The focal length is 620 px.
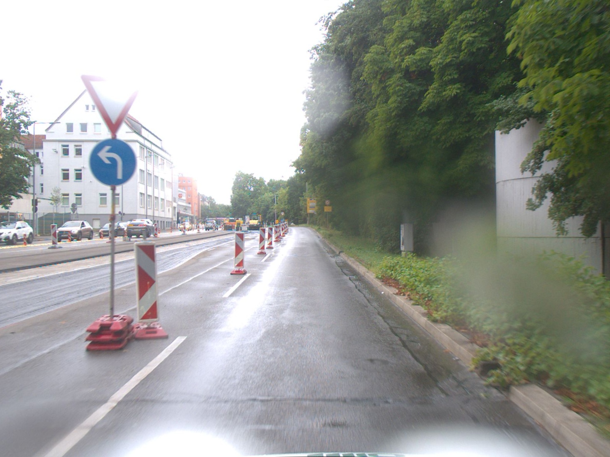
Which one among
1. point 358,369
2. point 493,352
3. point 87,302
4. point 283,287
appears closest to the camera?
point 493,352

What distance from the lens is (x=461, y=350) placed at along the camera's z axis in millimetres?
7309

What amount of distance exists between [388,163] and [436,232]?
16.0ft

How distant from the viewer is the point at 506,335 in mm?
6685

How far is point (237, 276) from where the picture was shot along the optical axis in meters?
17.5

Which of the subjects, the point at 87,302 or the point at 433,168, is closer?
the point at 87,302

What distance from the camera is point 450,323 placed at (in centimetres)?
870

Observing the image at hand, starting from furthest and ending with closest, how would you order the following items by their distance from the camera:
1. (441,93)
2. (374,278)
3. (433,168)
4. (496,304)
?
(433,168) → (441,93) → (374,278) → (496,304)

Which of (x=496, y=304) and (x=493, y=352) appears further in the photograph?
(x=496, y=304)

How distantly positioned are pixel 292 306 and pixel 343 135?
2117cm

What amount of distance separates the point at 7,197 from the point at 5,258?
36484 mm

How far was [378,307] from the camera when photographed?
11.4 meters

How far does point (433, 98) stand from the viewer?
19.7 metres

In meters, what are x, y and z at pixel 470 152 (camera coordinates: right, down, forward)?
(5.26, -2.29, 19.42)

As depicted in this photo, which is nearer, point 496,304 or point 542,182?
point 496,304

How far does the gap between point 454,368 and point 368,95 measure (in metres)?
20.4

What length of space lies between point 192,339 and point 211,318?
1.75 meters

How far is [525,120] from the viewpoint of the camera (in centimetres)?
1623

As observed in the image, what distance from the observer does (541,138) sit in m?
12.9

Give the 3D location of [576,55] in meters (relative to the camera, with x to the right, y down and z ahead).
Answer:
(3.17, -1.93, 7.09)

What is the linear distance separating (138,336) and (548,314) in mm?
5183

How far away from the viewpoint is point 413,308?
1058 cm

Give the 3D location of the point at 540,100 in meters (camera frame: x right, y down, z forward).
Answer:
(2.89, -1.50, 7.46)
